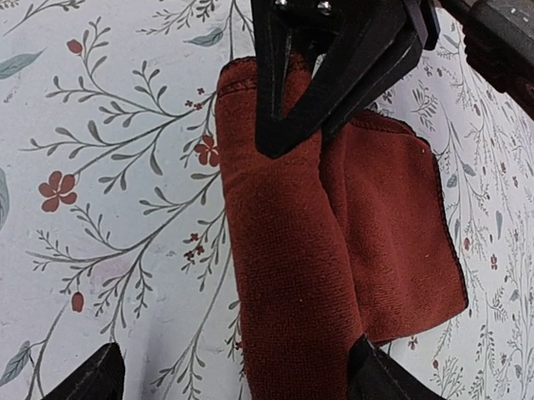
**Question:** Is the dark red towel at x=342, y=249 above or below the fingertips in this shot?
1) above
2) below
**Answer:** 1

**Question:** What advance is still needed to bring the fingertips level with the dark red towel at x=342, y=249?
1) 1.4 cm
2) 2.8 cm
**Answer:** 2

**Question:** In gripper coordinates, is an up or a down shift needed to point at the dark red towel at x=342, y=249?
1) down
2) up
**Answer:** 2

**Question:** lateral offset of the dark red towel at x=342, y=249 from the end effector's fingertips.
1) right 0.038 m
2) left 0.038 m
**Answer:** 1

